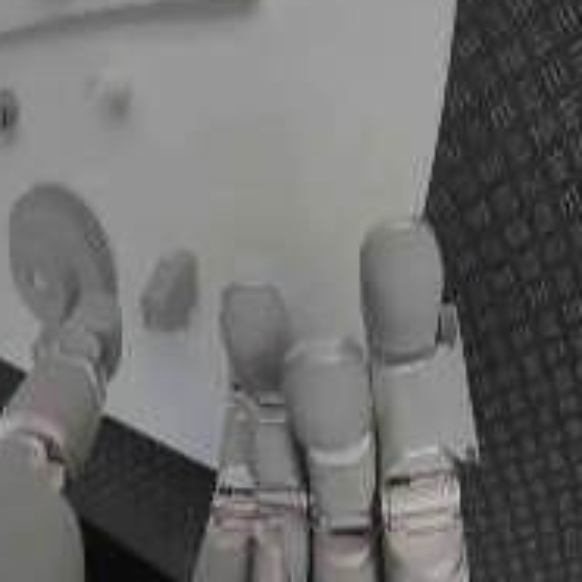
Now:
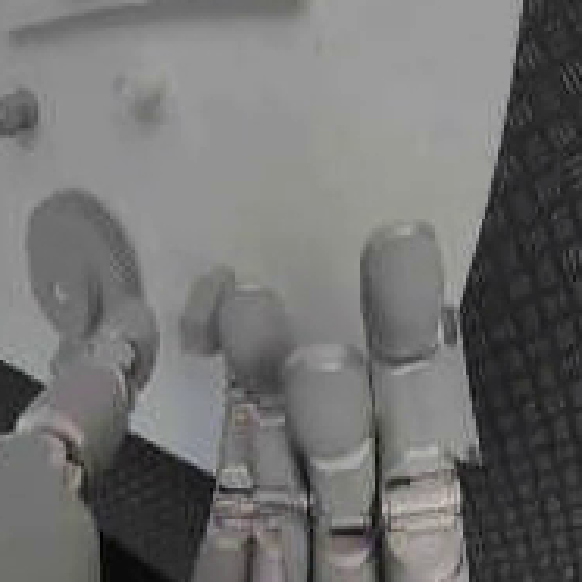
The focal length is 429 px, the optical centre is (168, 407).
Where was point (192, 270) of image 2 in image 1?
[158, 256]
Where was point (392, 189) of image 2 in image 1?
[341, 176]
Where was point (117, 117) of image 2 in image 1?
[89, 115]
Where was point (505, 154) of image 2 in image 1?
[448, 140]
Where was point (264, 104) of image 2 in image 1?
[222, 101]
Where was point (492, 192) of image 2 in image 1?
[437, 176]
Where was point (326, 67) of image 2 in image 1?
[278, 64]
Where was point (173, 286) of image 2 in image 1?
[143, 272]
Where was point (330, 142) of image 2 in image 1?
[282, 134]
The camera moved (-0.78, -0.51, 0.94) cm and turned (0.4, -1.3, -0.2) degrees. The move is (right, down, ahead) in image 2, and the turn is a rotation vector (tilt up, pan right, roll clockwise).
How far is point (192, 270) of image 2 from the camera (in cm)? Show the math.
Match in image 1: (158, 256)
Lens distortion: too large to triangulate
Depth: about 15.3 cm
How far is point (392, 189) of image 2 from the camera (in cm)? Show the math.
Match in image 1: (341, 176)
Lens distortion: too large to triangulate
Depth: about 10.0 cm
